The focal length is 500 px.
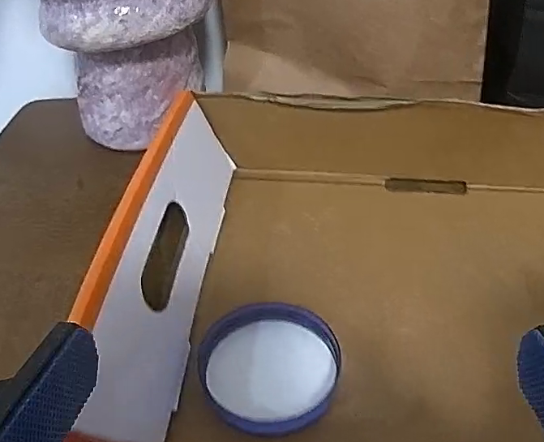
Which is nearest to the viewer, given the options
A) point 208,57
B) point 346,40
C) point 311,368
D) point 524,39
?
point 311,368

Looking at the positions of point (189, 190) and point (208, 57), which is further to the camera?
point (208, 57)

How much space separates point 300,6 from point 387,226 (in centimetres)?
16.9

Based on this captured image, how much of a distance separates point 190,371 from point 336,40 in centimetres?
24.8

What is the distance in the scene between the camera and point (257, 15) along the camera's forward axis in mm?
354

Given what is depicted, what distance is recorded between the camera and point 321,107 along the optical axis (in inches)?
11.96

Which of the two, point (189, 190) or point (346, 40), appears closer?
point (189, 190)

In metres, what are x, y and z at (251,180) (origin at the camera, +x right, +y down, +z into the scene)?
(-0.014, -0.028, 0.342)

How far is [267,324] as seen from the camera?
0.829ft

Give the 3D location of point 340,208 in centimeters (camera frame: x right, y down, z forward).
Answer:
(4.4, -0.8, 32.2)

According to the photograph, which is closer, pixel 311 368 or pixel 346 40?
pixel 311 368

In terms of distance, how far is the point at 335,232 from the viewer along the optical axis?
0.308 meters

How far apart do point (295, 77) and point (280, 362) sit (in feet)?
0.735

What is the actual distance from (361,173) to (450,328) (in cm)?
12.9

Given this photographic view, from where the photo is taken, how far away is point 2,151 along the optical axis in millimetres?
392

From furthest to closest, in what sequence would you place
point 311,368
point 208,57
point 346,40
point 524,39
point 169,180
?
point 208,57 → point 346,40 → point 524,39 → point 169,180 → point 311,368

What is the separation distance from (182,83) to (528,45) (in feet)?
0.826

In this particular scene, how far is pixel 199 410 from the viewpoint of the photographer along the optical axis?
0.222 meters

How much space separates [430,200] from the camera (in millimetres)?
324

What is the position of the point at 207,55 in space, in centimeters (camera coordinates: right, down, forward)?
(-5.7, -14.2, 41.2)

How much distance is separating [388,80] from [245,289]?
0.189 m

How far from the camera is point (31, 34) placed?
16.89 inches

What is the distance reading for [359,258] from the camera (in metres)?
0.291
